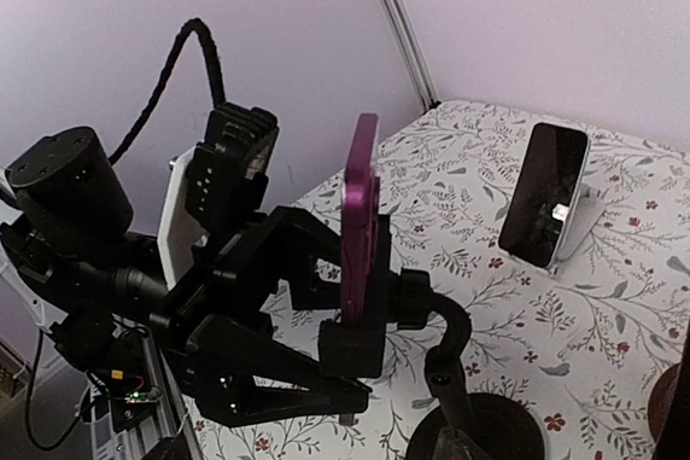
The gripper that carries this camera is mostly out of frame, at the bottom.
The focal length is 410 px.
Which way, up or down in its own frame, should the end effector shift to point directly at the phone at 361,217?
up
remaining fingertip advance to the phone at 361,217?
about 2.0in
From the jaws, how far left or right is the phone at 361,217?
0.6in right
